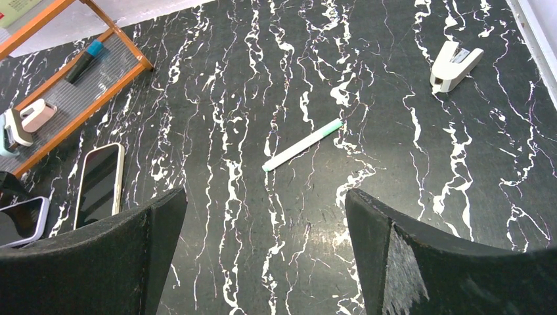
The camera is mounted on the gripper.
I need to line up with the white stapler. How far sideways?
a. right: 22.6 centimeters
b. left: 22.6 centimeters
a. right: 22.6 centimeters
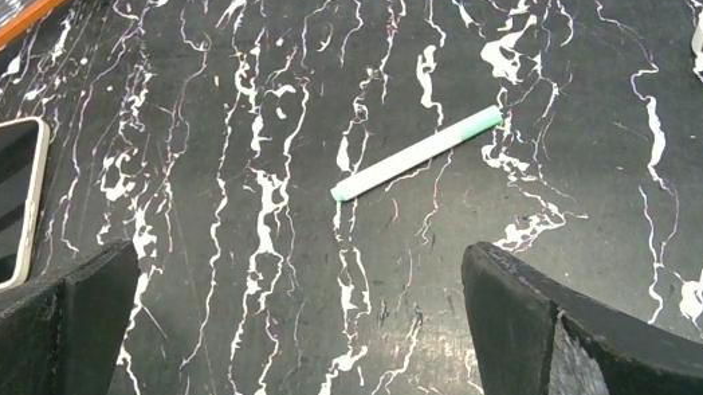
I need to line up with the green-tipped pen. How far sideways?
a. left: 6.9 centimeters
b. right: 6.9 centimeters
b. right: 6.9 centimeters
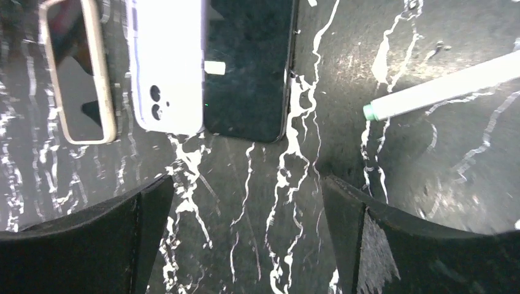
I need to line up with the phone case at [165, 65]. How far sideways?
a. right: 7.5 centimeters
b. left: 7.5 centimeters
b. left: 7.5 centimeters
